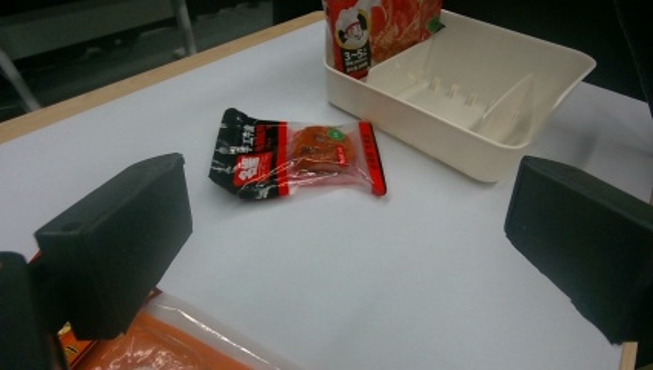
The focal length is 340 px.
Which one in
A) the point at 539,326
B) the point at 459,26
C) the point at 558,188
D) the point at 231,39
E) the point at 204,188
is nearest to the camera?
the point at 558,188

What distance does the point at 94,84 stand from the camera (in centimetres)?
164.0

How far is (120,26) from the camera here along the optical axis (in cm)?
153.0

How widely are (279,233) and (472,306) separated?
0.487ft

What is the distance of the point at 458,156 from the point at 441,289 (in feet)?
0.419

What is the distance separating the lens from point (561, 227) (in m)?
0.072

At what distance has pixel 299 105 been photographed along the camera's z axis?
15.59 inches

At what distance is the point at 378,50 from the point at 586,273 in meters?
0.336

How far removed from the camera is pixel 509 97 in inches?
12.80

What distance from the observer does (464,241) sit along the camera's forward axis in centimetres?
26.7

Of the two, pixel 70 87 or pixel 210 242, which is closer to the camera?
pixel 210 242

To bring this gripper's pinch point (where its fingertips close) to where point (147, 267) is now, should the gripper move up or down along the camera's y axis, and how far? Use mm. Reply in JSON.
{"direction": "down", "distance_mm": 22}

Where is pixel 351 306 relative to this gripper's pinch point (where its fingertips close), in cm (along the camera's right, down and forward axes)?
(1.2, 8.6, 11.7)

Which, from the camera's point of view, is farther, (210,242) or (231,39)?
(231,39)

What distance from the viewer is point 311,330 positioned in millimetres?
212

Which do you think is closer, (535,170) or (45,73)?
(535,170)

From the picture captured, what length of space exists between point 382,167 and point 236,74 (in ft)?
0.828

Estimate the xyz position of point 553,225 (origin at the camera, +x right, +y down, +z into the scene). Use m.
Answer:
(0.051, 0.009, 0.074)

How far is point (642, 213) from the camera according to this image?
60 mm

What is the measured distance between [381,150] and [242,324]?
0.689ft

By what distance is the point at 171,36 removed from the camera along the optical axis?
205.8cm

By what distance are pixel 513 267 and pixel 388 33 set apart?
0.850ft

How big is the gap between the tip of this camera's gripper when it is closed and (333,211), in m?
0.177

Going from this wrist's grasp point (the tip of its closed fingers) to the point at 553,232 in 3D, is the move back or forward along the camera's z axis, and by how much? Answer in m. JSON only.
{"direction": "back", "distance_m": 0.034}

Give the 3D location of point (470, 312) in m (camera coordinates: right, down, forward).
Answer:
(0.098, 0.086, 0.226)

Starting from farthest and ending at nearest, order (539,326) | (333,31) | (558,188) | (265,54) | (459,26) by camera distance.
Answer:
1. (265,54)
2. (459,26)
3. (333,31)
4. (539,326)
5. (558,188)

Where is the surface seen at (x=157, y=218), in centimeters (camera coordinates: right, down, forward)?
(-3.6, 0.7, 7.1)
